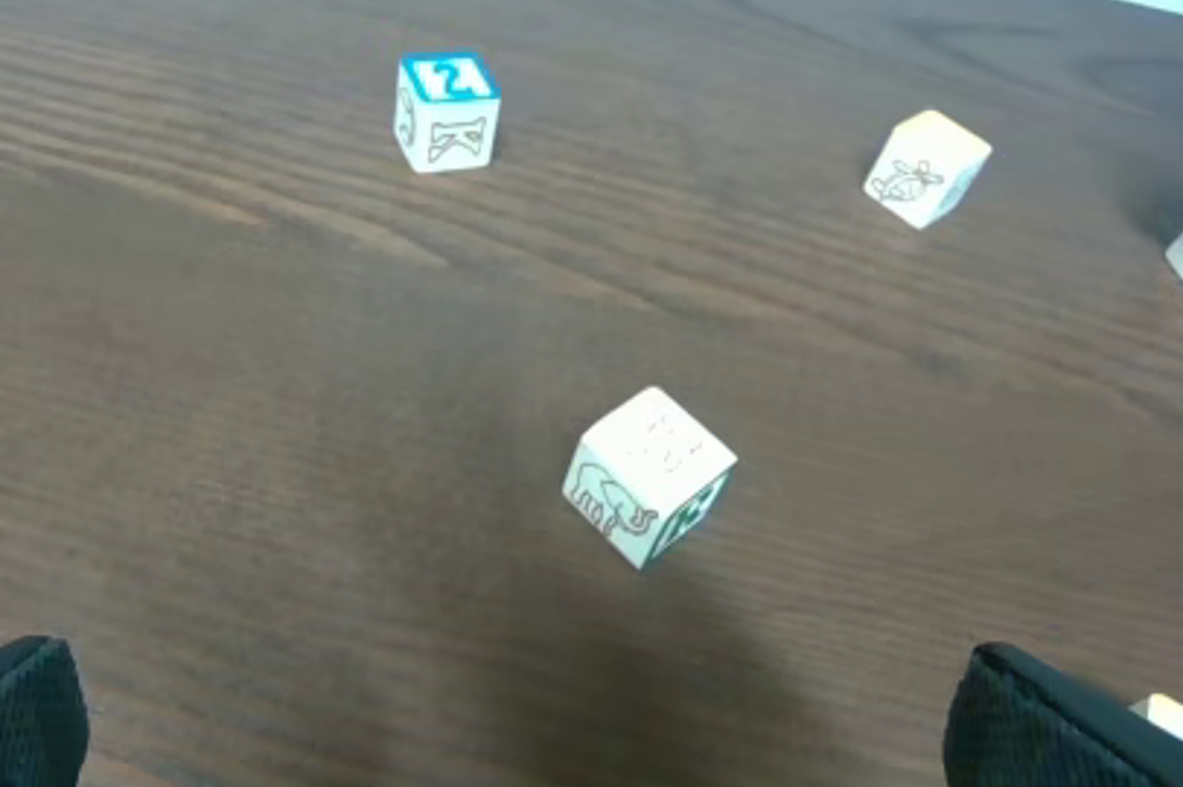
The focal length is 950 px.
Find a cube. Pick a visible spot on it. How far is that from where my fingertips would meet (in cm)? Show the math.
Where the fingertips would meet: at (498, 692), depth ≈ 9.5 cm
Cube: at (648, 473), depth ≈ 23.5 cm
Forward = object depth - fingertip depth = 23.5 - 9.5 = 14.0 cm
Right of the fingertips ≈ 3.6 cm
Down from the fingertips ≈ -0.5 cm
Distance = √(forward² + right² + down²) = √(14.0² + 3.6² + (-0.5)²) = 14.5 cm
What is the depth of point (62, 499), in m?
0.237
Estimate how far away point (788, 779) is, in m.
0.221
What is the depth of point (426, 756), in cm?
21.1
